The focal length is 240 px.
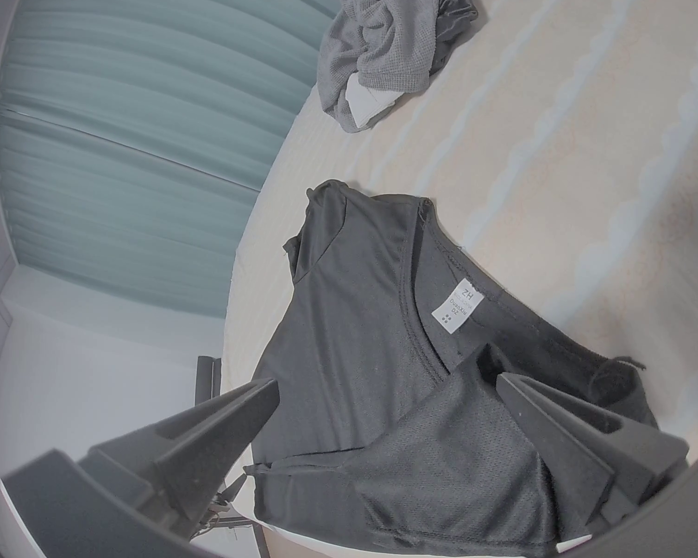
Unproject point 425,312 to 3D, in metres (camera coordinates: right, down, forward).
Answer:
(0.054, 0.025, 0.167)

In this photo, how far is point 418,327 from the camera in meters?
0.165

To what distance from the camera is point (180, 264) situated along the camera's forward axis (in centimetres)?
191.7

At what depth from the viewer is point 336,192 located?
301 millimetres

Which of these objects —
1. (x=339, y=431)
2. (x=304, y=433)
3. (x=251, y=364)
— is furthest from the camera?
(x=251, y=364)

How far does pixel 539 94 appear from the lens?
0.106 m

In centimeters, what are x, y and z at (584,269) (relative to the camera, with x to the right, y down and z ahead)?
(11.2, -0.3, 8.3)

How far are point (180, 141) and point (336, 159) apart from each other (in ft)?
4.870

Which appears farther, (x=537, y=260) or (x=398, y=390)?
(x=398, y=390)

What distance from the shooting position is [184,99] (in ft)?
3.417

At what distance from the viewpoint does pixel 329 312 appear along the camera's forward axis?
0.278 m

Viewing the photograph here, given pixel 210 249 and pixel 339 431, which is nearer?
pixel 339 431

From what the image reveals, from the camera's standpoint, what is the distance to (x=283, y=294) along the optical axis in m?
0.457

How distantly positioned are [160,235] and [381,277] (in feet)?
7.001

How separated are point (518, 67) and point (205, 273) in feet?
7.989

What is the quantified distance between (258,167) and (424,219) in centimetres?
163.1

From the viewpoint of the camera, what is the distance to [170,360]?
2083mm

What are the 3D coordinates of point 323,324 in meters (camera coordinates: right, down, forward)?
(-0.030, 0.054, 0.285)

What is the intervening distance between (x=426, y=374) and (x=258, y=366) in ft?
1.463

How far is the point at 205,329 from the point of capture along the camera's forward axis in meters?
2.409

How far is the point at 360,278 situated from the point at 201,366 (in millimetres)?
2518

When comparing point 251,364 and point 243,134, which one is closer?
point 251,364

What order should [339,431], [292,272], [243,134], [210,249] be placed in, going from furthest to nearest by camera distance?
[210,249] > [243,134] > [292,272] > [339,431]
